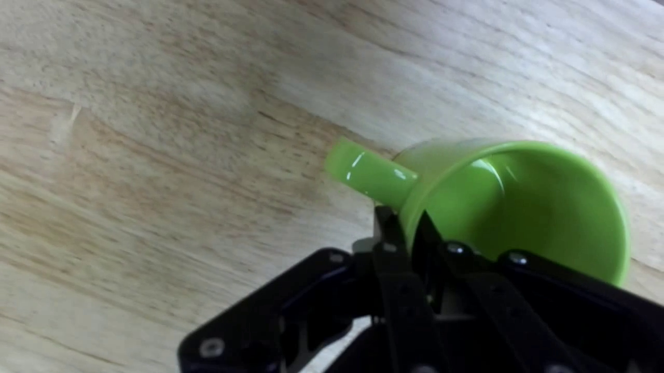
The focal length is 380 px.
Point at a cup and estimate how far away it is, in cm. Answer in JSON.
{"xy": [549, 207], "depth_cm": 19.2}
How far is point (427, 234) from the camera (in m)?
0.143
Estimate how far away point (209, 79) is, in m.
0.222
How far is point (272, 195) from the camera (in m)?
0.233
